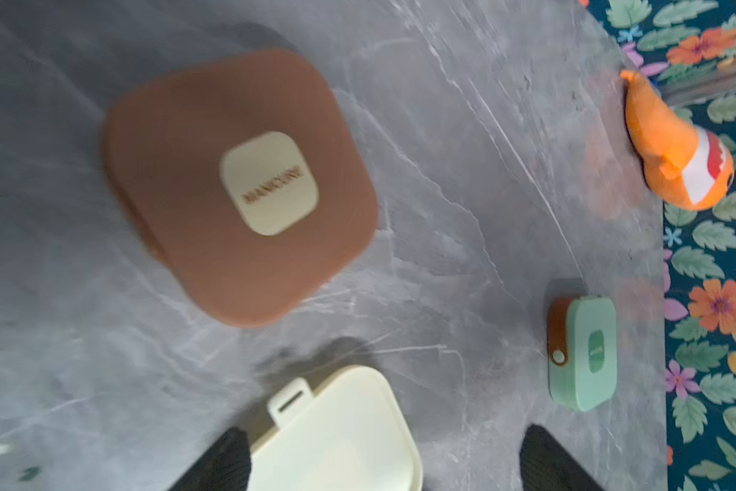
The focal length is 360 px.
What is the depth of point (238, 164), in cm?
15.7
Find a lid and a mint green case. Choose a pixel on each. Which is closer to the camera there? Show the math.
Lid: pixel (237, 173), depth ≈ 15.7 cm
Mint green case: pixel (582, 382), depth ≈ 36.1 cm
Depths: 15.7 < 36.1
Closer to the camera: lid
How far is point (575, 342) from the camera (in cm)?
35.4
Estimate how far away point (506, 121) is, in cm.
33.9
